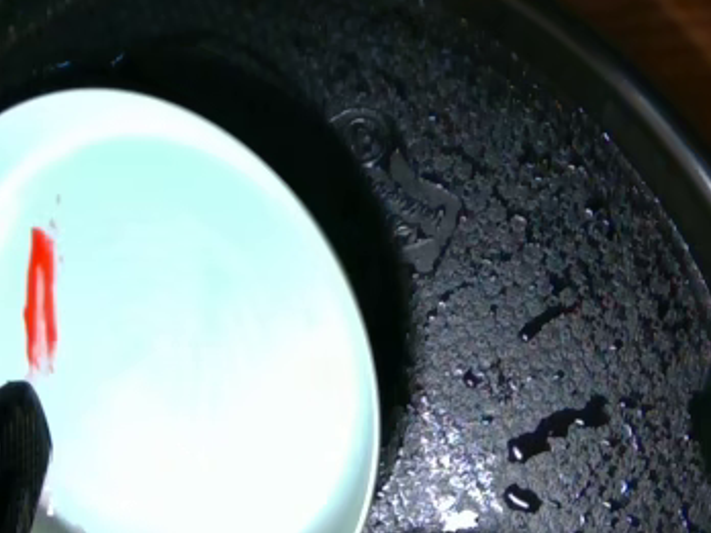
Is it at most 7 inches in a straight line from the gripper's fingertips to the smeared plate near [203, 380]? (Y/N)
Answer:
Y
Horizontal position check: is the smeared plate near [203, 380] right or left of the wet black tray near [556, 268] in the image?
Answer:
Left
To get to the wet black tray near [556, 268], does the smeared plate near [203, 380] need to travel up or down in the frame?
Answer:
Up
